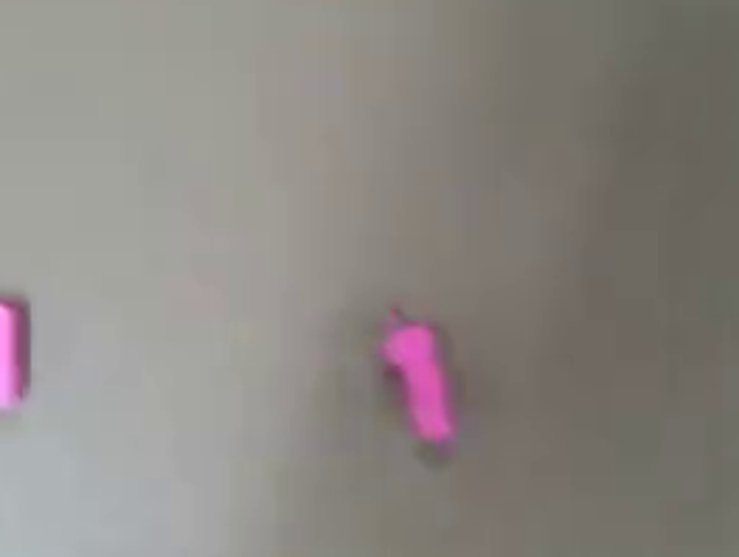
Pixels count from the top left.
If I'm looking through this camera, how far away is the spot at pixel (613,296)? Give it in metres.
0.36 metres
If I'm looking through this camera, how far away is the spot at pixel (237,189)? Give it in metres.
0.36 metres
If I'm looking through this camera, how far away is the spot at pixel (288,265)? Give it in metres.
0.36 metres
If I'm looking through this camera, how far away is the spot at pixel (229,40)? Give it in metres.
0.36 metres
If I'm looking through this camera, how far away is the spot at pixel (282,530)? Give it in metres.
0.36 metres
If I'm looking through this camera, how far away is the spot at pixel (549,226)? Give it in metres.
0.36 metres
